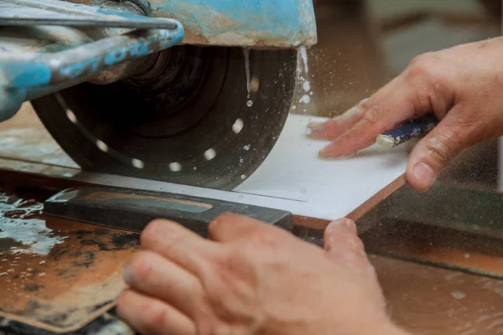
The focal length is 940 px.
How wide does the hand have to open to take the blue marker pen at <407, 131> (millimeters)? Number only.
13

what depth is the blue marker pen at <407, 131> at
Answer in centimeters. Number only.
71.6

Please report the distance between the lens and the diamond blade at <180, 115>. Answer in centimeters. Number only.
70.8

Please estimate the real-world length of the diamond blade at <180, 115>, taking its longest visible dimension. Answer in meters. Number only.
0.179

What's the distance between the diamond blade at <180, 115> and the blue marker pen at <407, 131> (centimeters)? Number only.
17.3

